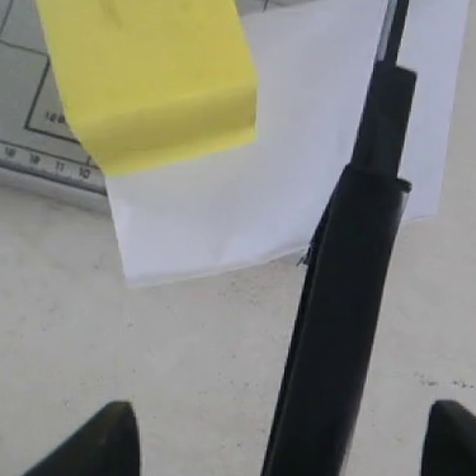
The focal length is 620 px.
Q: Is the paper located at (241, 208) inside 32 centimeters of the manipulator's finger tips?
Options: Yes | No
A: Yes
